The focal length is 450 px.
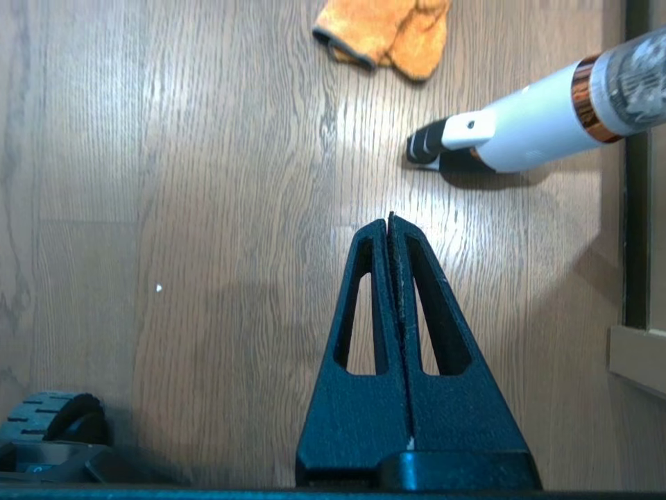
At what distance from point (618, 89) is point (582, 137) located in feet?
0.17

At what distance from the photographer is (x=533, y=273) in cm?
57.0

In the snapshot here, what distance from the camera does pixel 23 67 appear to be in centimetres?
59.4

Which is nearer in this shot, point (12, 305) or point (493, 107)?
point (493, 107)

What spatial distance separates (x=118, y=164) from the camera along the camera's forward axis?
1.923 feet

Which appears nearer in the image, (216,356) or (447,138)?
(447,138)

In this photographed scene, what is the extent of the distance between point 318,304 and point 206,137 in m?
0.26

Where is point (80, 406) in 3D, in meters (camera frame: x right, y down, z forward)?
(-0.289, 0.179, 0.515)

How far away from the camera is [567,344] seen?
565 mm

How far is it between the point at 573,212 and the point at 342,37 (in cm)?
37.7

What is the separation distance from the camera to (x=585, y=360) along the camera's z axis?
0.56 m

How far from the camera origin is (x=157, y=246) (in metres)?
0.58

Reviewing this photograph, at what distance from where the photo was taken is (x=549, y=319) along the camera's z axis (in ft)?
1.86

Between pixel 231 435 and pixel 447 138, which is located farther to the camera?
pixel 231 435

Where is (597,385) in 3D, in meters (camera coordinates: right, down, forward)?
(0.343, 0.176, 0.559)

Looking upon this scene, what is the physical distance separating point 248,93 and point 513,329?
463 mm

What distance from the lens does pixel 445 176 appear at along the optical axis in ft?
1.90

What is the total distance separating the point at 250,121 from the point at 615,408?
0.60 metres

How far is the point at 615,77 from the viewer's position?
33.0 cm

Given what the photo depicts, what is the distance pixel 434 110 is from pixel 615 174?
25.9 centimetres

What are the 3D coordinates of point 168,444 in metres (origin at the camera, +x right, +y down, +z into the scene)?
(-0.210, 0.248, 0.571)
